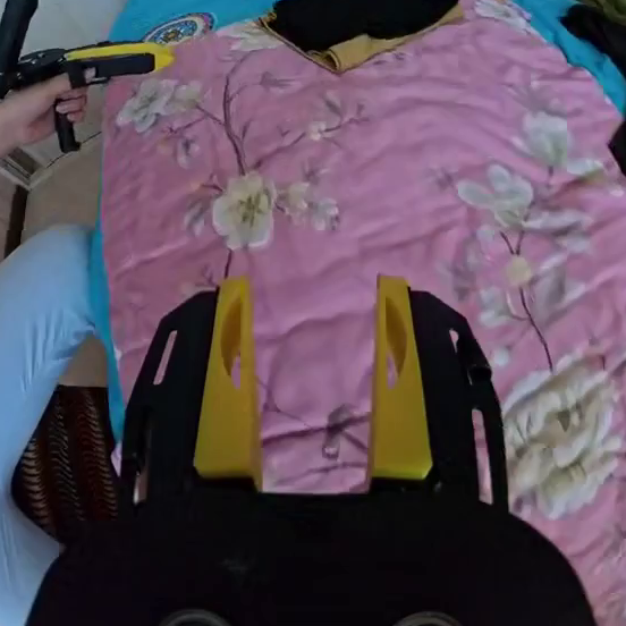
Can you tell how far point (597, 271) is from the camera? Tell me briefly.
Point (597, 271) has a depth from the camera of 29cm.
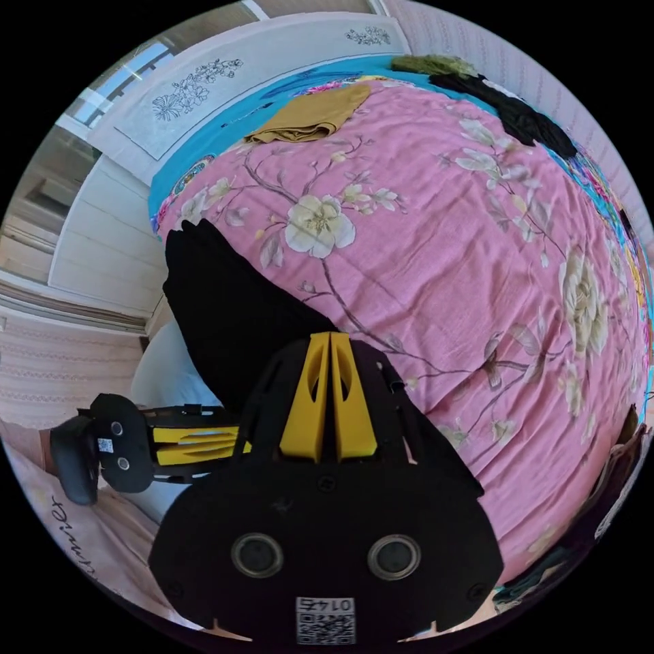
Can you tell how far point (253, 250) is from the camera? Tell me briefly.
Point (253, 250) has a depth from the camera of 24cm.
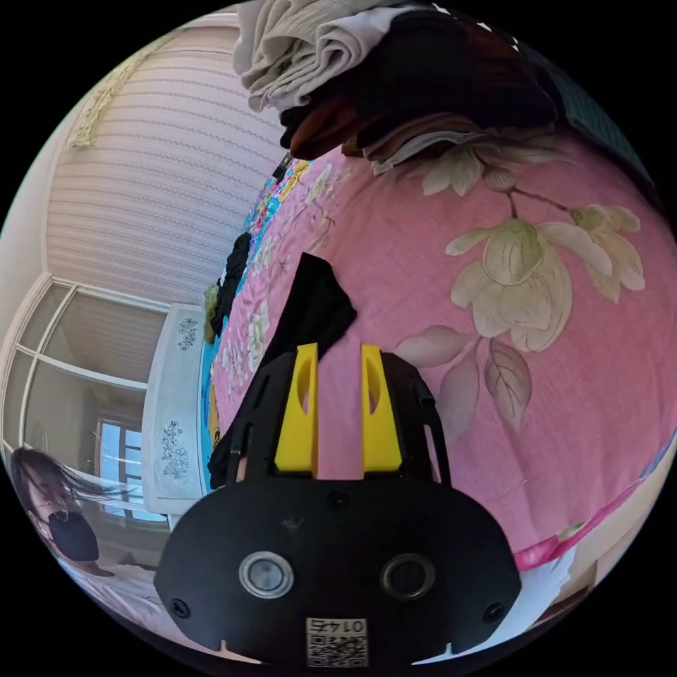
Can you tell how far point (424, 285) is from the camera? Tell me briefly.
Point (424, 285) has a depth from the camera of 15cm.
